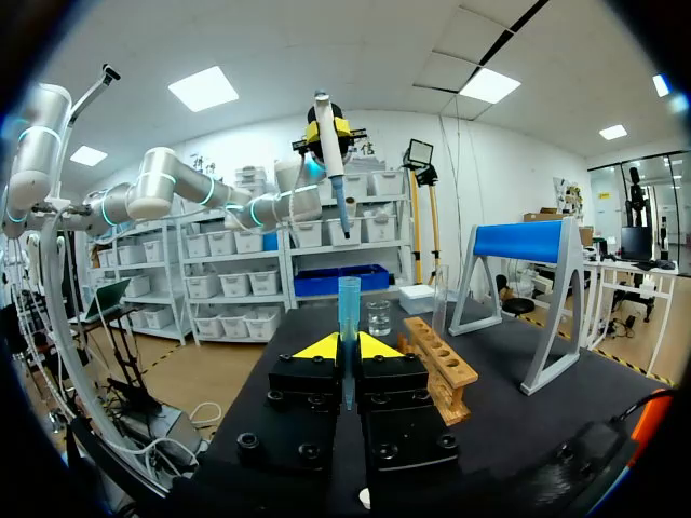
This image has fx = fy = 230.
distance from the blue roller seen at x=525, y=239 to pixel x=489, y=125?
351.5 cm
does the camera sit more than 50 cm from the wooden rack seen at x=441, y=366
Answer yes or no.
No
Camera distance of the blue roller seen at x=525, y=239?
32.0 cm
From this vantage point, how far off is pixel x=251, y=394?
33.0 cm
